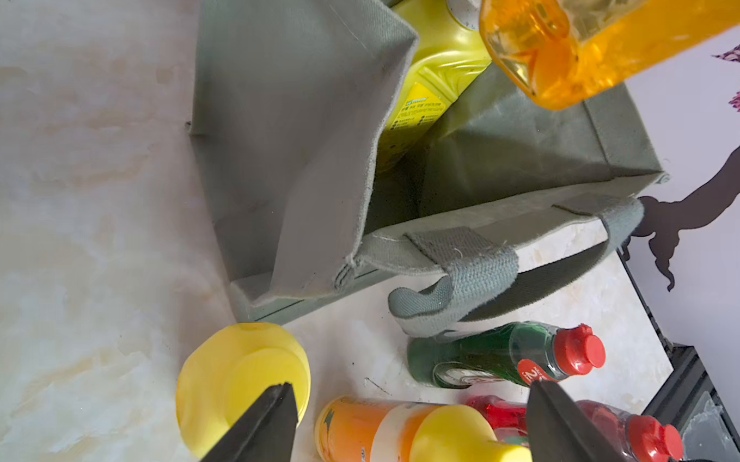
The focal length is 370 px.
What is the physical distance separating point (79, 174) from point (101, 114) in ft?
0.192

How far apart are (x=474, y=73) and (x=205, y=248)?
0.950 ft

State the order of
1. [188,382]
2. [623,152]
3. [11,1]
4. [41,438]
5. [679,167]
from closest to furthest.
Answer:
[188,382] → [623,152] → [41,438] → [11,1] → [679,167]

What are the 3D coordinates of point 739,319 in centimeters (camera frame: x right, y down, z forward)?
(64.7, 14.6, 58.3)

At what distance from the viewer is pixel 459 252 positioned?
0.513 feet

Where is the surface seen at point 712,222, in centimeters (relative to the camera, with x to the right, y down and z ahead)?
(60.1, -1.3, 57.8)

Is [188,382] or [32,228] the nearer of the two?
[188,382]

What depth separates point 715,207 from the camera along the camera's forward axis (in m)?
0.568

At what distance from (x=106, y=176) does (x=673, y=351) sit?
92.3 cm

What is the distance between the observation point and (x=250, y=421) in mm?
82

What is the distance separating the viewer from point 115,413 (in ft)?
1.007

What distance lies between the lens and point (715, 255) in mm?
587

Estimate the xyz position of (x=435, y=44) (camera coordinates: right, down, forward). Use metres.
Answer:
(0.051, -0.136, 0.269)

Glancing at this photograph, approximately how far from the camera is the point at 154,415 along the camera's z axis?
0.316 meters

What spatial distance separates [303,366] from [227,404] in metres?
0.027

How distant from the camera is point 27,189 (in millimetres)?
322

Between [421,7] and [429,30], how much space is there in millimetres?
19

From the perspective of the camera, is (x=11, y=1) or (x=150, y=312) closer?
(x=150, y=312)

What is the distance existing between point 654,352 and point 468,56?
2.063 ft

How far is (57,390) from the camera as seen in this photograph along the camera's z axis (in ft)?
0.979

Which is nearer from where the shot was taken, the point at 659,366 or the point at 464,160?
the point at 464,160

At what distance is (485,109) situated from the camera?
1.030 feet

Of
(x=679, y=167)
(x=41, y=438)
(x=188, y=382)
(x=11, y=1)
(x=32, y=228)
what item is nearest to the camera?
(x=188, y=382)
